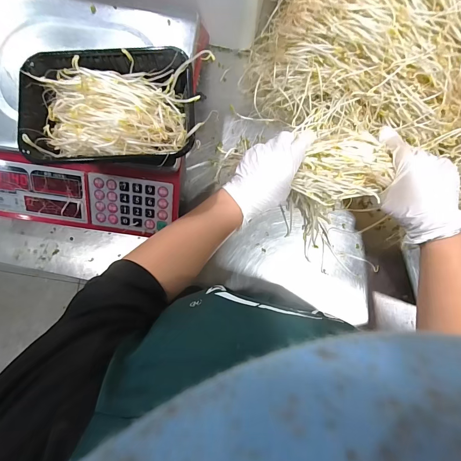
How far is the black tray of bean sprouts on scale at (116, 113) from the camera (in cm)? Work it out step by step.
Edges: (21, 103), (200, 98)
Real size: about 20.6 cm
Size in pixels = sqrt((200 - 21)^2 + (103 - 98)^2) = 179 px
Focal length: about 300 px
Depth = focal length * real size / size in pixels = 300 * 20.6 / 179 = 34.5 cm
